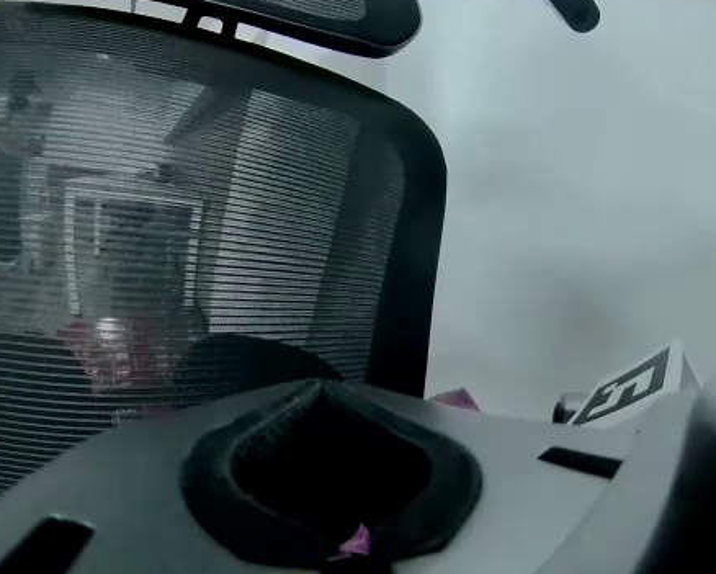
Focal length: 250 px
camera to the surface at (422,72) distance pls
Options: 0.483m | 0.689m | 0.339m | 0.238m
0.339m
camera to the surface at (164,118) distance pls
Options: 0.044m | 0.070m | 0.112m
0.112m
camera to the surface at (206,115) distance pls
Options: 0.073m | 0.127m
0.127m
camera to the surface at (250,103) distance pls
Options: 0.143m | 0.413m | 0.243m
0.143m
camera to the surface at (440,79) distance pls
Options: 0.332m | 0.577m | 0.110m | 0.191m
0.332m
